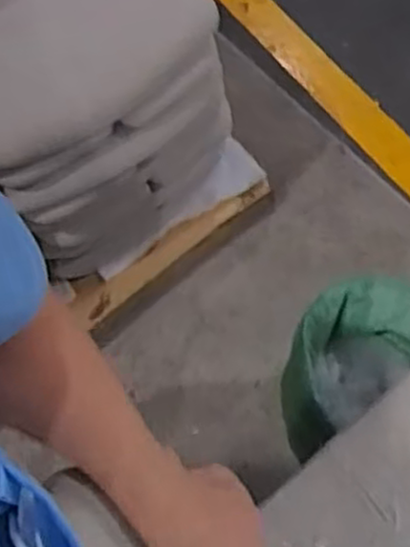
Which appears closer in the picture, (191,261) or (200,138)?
(200,138)

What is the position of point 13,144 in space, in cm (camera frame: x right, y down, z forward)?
(-27.9, -18.8, 111.2)

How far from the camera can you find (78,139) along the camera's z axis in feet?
3.687

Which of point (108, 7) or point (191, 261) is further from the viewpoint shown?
point (191, 261)

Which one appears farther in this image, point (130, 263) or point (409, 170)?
point (409, 170)

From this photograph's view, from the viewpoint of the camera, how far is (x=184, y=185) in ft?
4.675

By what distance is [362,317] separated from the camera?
35.69 inches

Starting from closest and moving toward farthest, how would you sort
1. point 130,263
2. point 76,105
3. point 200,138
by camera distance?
point 76,105
point 200,138
point 130,263

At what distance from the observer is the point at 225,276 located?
1.578 m

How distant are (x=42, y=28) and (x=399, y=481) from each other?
821 millimetres

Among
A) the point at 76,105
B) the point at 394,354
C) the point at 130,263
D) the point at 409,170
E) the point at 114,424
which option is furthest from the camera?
the point at 409,170

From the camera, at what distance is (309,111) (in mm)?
1718

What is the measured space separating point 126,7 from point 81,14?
0.070m

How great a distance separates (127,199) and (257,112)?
1.665ft

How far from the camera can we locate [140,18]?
1.146m

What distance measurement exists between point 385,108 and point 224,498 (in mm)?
1419

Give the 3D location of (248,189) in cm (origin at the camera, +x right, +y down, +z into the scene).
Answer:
(8.9, -16.9, 153.2)

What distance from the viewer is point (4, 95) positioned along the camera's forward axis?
3.642 feet

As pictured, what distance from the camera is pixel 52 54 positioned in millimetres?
1129

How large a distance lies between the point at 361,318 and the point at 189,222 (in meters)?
0.664

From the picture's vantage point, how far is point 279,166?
5.526ft

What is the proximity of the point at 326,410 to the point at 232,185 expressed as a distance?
0.731 m

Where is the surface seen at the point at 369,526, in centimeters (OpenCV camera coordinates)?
(14.5, 22.0, 69.3)
